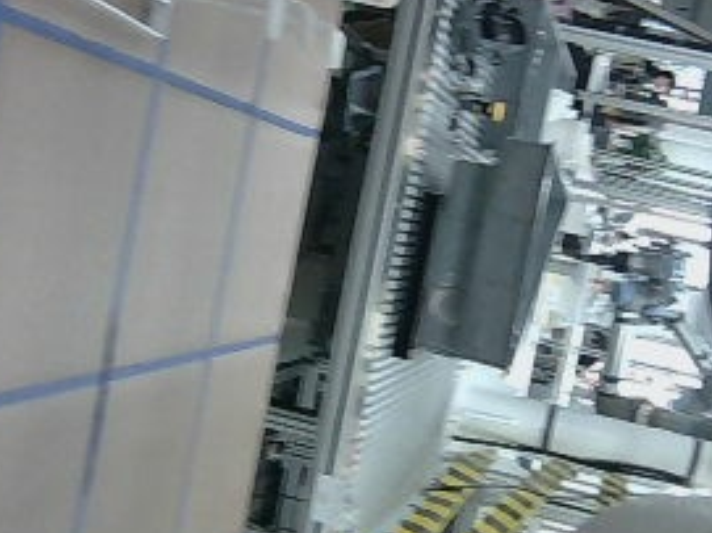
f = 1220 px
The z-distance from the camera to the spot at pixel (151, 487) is 114 centimeters.
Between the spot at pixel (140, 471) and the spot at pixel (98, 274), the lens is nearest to the spot at pixel (98, 274).
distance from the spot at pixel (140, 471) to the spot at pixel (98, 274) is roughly 25 centimeters
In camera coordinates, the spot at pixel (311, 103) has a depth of 136 centimeters.
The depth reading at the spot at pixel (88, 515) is 101 centimeters.
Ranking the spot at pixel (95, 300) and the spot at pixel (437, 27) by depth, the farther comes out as the spot at pixel (437, 27).
